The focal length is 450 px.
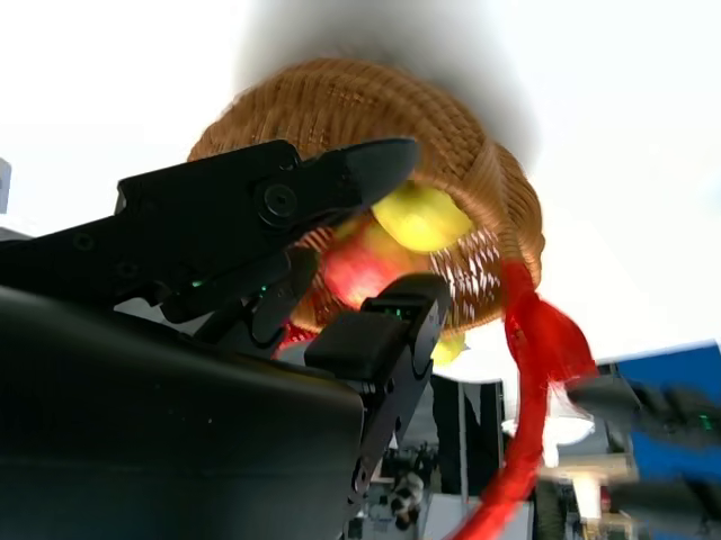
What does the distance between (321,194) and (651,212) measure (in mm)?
314

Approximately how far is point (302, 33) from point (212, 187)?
0.556 ft

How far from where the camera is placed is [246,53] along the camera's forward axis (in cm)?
22.7

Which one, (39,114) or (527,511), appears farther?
(527,511)

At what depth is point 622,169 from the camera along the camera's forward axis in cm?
27.9

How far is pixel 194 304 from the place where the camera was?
82mm

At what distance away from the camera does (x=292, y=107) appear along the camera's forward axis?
0.178 m

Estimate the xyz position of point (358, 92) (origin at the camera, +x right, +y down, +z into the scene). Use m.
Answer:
(-0.002, -0.070, 0.171)

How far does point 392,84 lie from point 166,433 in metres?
0.152

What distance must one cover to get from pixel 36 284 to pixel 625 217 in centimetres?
35.9

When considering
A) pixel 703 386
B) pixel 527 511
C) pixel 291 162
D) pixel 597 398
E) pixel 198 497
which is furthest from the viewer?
pixel 527 511

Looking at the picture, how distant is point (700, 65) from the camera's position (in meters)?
0.210

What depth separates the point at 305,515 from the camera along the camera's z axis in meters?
0.079

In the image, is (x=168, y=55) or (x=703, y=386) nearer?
(x=168, y=55)

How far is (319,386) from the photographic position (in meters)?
0.082

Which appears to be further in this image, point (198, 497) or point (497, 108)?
point (497, 108)

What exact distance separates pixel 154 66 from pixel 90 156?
0.114 meters

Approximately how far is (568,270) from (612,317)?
138 millimetres

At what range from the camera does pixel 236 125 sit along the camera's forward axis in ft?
0.598

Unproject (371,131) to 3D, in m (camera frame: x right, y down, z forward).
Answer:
(0.003, -0.054, 0.169)

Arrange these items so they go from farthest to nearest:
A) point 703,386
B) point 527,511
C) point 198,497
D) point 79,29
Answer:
1. point 527,511
2. point 703,386
3. point 79,29
4. point 198,497

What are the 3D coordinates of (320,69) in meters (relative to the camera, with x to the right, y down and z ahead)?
(-0.018, -0.084, 0.182)

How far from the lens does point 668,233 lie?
1.110 ft
